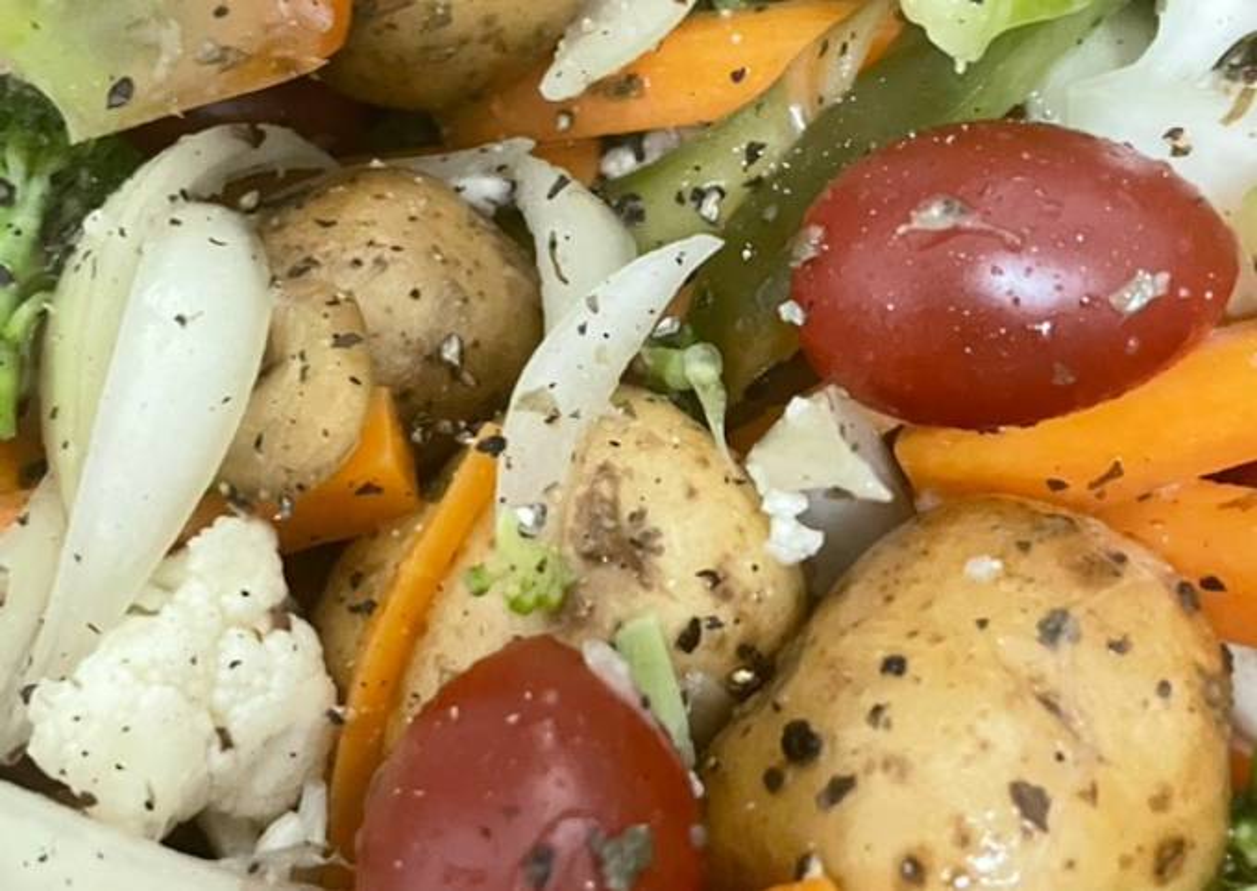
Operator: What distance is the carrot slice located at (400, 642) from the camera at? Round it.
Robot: 10 in
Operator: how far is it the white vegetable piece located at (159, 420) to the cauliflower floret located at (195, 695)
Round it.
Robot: 1 in
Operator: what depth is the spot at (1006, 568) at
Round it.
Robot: 9 in
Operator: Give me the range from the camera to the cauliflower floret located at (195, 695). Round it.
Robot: 9 in
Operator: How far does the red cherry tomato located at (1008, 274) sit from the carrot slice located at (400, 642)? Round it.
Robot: 2 in
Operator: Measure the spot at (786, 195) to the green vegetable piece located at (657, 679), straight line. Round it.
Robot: 2 in
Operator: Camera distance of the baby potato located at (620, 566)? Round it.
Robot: 9 in
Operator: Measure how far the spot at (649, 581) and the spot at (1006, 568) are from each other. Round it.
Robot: 1 in
